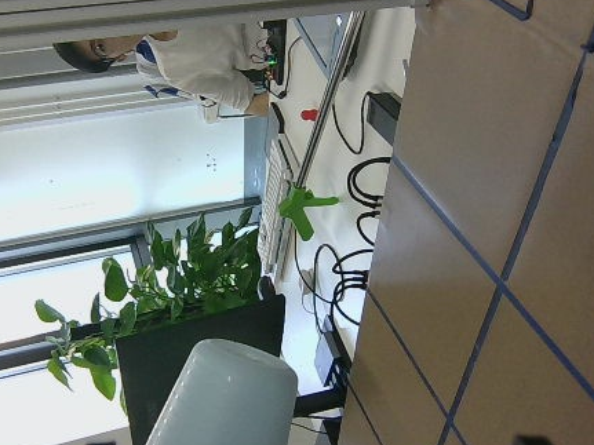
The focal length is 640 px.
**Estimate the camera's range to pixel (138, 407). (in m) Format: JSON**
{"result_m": 1.232}

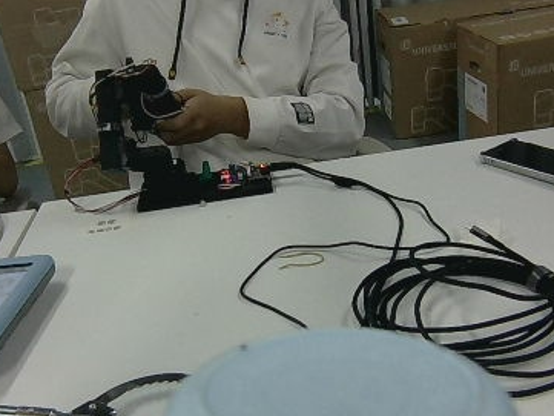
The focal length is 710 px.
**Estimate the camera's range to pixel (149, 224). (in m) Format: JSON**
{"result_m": 0.989}

